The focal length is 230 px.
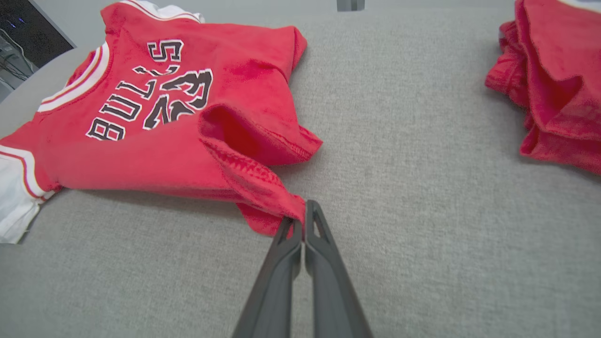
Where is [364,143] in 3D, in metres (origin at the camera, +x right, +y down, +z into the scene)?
(0.049, -0.019, 0.172)

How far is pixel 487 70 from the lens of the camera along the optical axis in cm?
19.0

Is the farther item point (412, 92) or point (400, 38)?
point (400, 38)

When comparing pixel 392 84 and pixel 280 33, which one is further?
pixel 280 33

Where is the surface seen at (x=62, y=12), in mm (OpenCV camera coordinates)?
(-760, -505, 694)

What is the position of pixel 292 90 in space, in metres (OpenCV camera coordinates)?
(-0.005, -0.074, 0.220)

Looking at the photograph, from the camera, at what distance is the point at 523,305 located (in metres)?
0.107

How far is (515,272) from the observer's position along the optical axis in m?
0.115

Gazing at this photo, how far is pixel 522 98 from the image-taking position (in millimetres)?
155

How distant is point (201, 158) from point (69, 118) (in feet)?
0.777

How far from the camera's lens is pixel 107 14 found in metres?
0.311

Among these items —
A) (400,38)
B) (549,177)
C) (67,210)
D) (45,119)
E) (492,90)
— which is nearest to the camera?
(549,177)

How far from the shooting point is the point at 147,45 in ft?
0.908

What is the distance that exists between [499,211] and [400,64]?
0.493 feet

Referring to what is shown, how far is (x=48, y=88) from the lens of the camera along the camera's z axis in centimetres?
35.5

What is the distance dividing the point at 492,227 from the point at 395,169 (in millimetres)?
62

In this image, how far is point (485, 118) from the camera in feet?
0.538

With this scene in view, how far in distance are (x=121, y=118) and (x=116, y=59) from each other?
0.120 m

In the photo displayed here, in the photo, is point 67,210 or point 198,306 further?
point 67,210

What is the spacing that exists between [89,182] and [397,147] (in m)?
0.241

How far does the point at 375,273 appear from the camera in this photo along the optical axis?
0.128m

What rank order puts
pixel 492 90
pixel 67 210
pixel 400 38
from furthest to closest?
pixel 400 38
pixel 67 210
pixel 492 90

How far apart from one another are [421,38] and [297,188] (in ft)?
0.688
